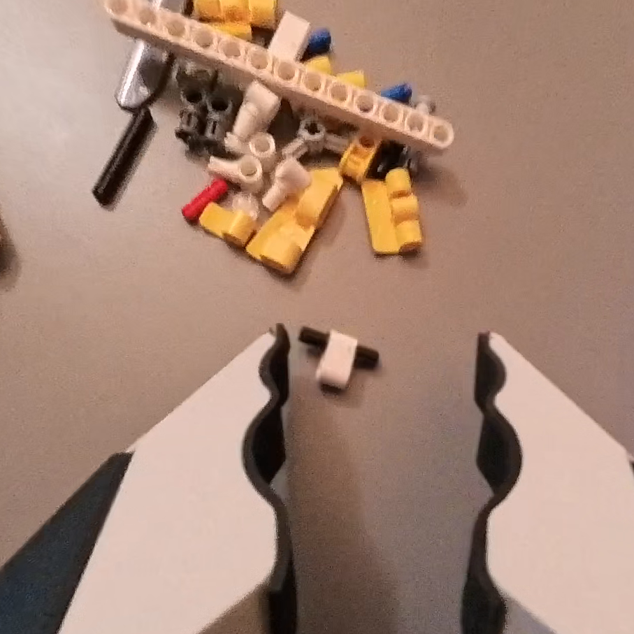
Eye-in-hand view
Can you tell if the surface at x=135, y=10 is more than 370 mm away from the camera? No.
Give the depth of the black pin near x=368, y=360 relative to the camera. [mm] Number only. 164
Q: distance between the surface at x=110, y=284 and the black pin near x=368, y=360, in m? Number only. 0.076
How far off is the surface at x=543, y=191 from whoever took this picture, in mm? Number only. 187
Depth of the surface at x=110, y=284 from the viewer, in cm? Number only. 17.1
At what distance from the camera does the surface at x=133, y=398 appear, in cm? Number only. 16.1
